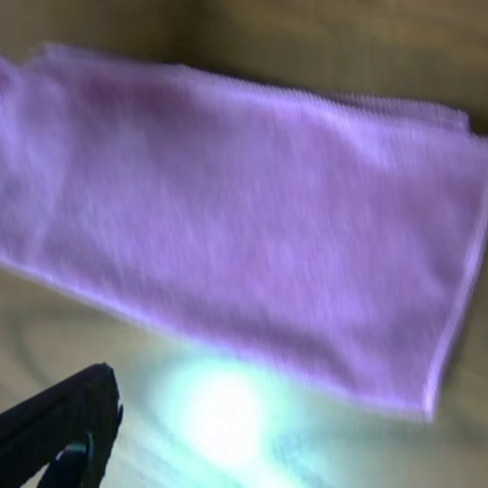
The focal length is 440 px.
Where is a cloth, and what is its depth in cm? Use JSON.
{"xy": [260, 216], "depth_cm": 24.4}
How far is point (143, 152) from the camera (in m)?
0.262
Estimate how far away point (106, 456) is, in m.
0.092
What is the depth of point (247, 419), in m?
0.237
